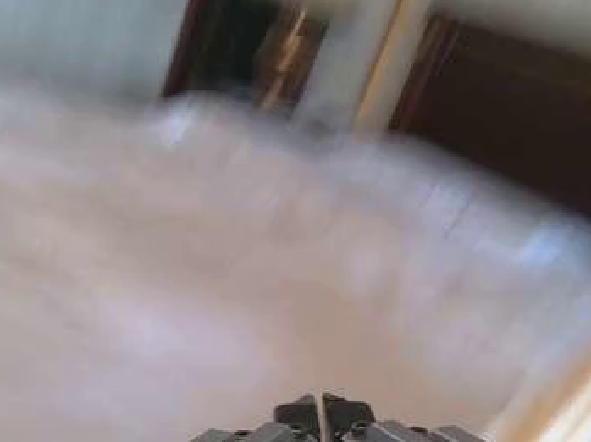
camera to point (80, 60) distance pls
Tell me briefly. In this image, the depth of point (80, 60) is roughly 353 centimeters.
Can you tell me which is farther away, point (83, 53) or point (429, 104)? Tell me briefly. Comparing how far point (83, 53) and point (429, 104) are from the camera, the farther is point (83, 53).
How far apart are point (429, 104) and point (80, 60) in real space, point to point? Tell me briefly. The vector from point (429, 104) to point (80, 60) has a length of 204 centimeters.
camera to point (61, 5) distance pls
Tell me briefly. From the viewpoint of this photo, point (61, 5) is 337 centimeters away.
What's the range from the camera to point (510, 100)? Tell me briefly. Along the camera's viewing axis, point (510, 100) is 211 centimeters out.
